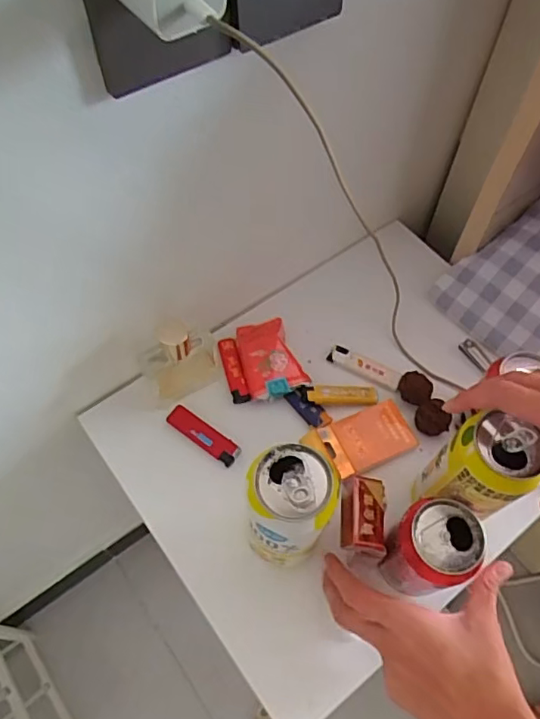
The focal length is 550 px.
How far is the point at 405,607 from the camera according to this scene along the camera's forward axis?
40.6 cm

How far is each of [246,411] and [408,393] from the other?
6.53 inches

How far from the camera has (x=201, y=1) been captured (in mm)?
275

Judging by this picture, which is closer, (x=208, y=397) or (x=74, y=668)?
(x=208, y=397)

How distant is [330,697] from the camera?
0.452 m

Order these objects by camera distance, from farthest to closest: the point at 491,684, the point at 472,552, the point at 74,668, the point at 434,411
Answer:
the point at 74,668 > the point at 434,411 > the point at 472,552 > the point at 491,684

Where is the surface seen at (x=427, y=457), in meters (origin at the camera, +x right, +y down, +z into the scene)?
(0.158, 0.098, 0.552)

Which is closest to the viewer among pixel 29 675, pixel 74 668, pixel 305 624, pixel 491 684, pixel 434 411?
pixel 491 684

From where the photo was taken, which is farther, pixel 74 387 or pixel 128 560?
pixel 128 560

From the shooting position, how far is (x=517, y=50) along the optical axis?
512 millimetres

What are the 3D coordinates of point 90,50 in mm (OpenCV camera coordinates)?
(-102, -176, 315)

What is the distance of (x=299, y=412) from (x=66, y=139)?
0.325 m

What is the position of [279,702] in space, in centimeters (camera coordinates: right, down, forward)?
(0.8, 28.1, 45.1)

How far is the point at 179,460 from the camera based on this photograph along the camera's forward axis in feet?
1.789

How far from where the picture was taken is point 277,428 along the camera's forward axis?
0.561m

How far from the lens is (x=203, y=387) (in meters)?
0.582

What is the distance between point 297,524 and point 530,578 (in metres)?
0.747

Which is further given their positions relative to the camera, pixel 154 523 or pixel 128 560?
pixel 128 560

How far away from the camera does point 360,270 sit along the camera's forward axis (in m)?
0.642

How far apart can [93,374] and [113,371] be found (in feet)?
0.066

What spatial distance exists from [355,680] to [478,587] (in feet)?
0.422

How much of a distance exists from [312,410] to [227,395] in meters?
0.090

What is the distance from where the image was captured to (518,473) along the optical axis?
1.250 ft
